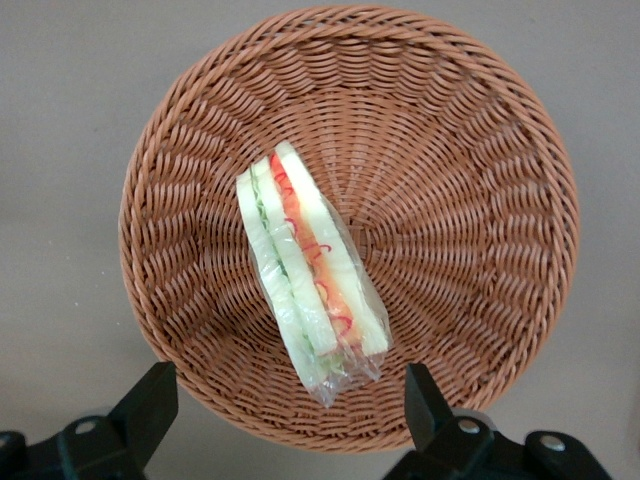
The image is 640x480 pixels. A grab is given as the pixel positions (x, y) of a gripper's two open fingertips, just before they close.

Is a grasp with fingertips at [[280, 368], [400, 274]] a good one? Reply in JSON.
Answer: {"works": true}

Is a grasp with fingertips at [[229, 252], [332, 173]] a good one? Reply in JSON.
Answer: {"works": true}

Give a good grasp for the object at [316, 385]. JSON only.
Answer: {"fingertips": [[256, 301], [402, 308]]}

